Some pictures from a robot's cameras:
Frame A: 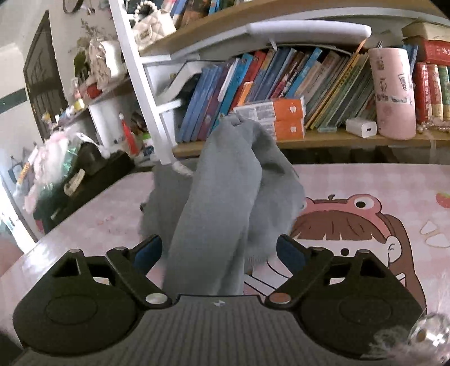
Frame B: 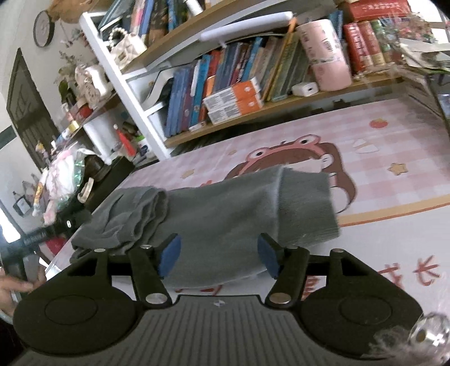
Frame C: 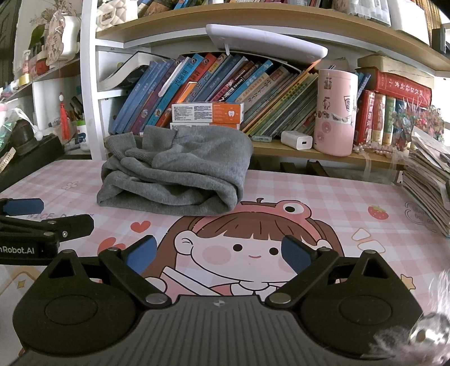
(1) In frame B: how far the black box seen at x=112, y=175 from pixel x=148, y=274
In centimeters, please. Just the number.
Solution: 78.4
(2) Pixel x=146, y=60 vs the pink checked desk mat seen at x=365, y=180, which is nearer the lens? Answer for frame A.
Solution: pink checked desk mat seen at x=365, y=180
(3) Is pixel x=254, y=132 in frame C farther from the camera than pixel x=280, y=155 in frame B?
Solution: yes
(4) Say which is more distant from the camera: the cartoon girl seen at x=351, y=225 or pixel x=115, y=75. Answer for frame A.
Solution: pixel x=115, y=75
